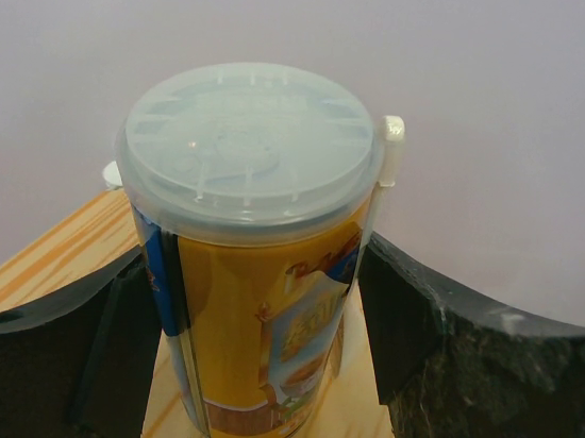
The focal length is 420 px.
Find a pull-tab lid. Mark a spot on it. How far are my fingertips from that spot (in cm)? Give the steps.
Where the fingertips would meet: at (265, 239), depth ≈ 14.9 cm
Pull-tab lid: at (234, 150), depth ≈ 8.6 cm
Forward = object depth - fingertip depth = 8.6 - 14.9 = -6.3 cm
Right of the fingertips ≈ -0.6 cm
Down from the fingertips ≈ -2.6 cm
Straight-line distance = sqrt(forward^2 + right^2 + down^2) = sqrt((-6.3)^2 + (-0.6)^2 + (-2.6)^2) = 6.8 cm
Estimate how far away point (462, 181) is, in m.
0.274
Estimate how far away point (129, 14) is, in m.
0.252
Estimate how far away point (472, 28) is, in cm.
21.7
